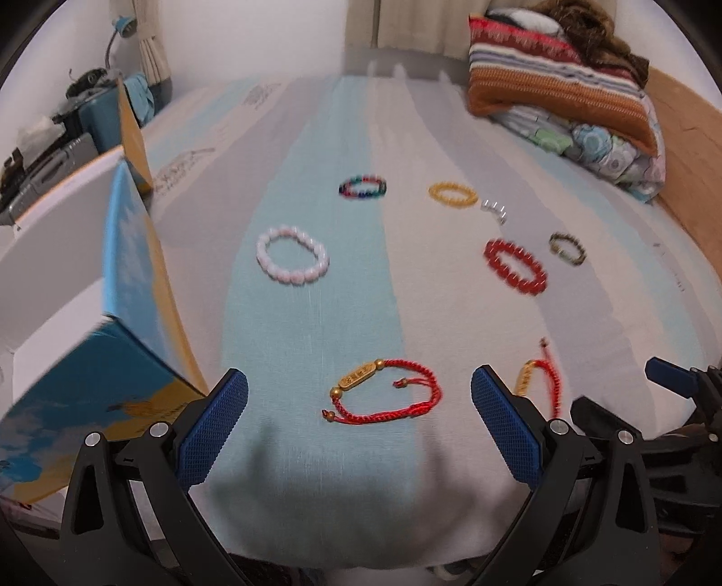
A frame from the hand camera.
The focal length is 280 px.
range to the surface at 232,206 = 0.317 m
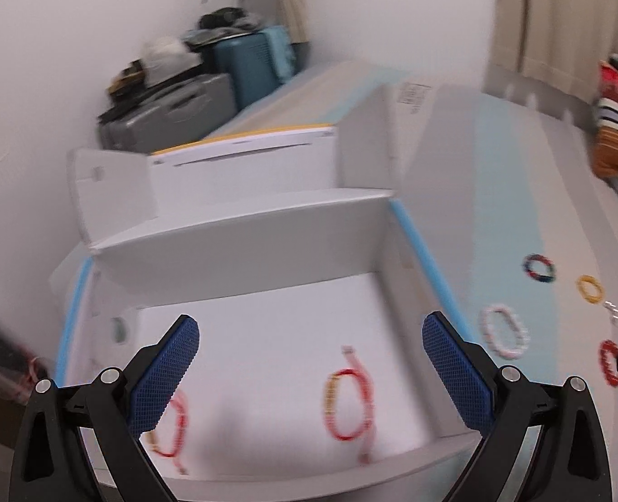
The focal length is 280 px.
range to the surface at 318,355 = 0.283 m
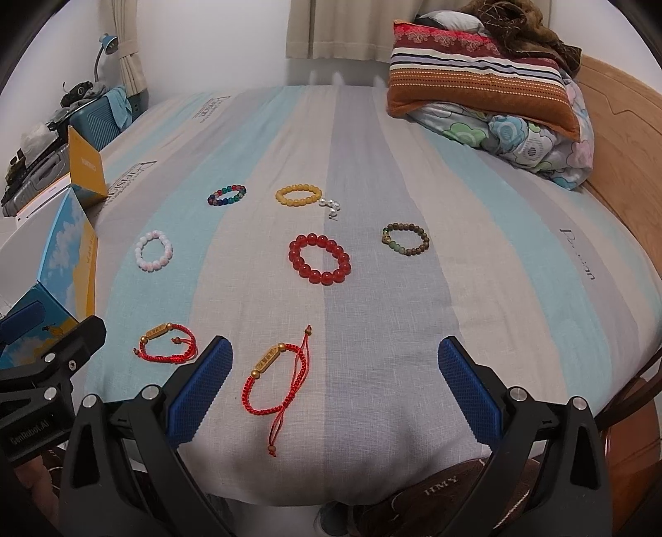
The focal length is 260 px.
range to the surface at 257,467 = 0.155 m
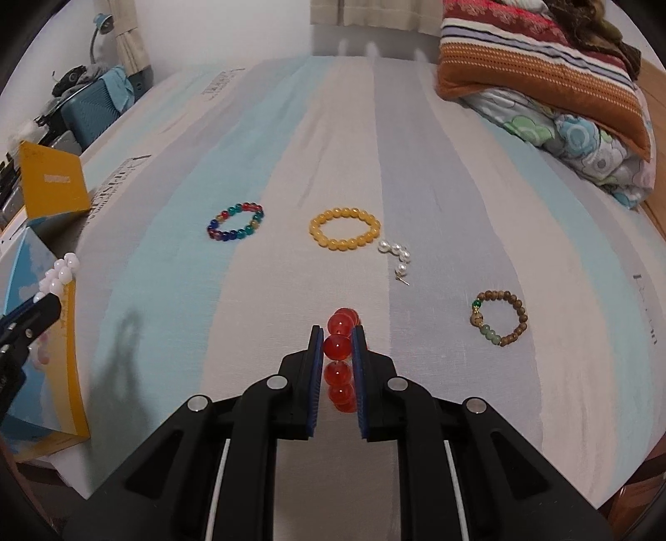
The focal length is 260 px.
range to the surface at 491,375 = 0.180 m
